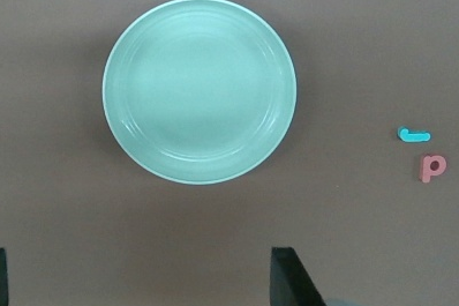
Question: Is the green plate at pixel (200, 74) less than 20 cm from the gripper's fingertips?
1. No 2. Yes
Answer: 1.

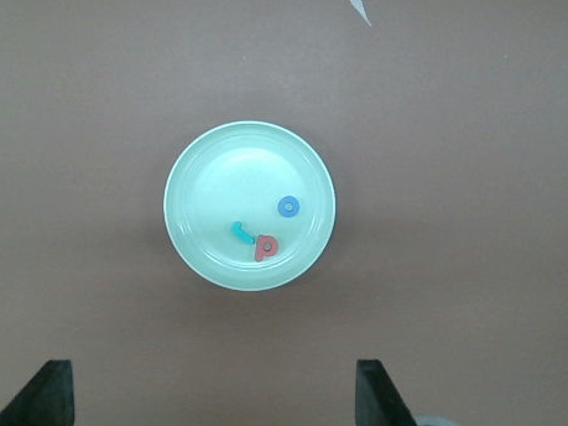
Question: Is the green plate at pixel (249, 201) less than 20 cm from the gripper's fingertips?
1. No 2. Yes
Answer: 1.

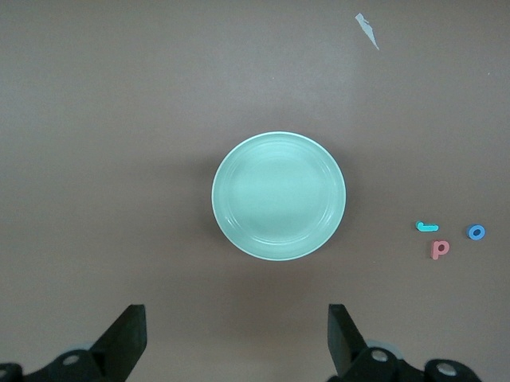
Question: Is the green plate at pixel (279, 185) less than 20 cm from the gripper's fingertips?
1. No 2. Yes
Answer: 1.

